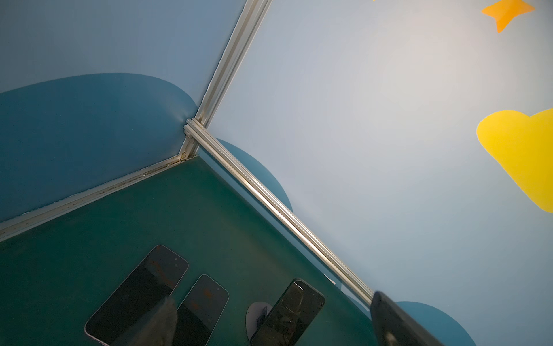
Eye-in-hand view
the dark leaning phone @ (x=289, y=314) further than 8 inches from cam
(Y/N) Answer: Y.
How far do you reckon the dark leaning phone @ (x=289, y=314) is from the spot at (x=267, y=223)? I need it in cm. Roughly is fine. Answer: Looks like 29 centimetres.
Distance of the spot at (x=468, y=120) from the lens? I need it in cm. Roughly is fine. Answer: The spot at (x=468, y=120) sits about 39 centimetres away.
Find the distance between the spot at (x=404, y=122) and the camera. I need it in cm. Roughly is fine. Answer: Somewhere near 42 centimetres.
